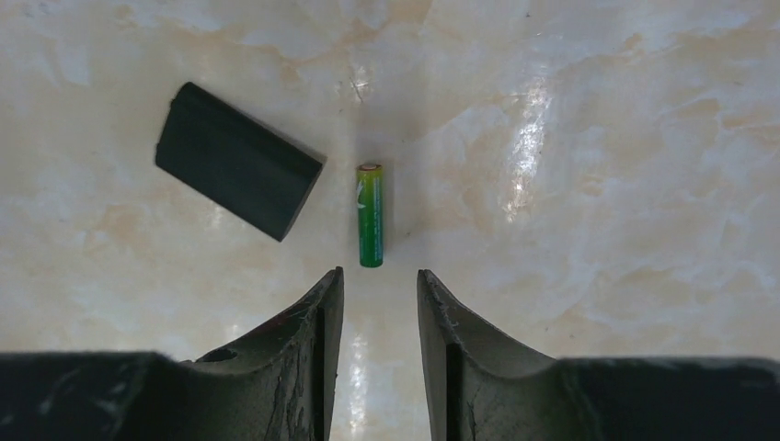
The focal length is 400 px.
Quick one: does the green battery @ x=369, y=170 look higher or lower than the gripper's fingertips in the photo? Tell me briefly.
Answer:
The green battery @ x=369, y=170 is higher in the photo.
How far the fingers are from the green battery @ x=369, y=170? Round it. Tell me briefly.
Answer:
approx 4 centimetres
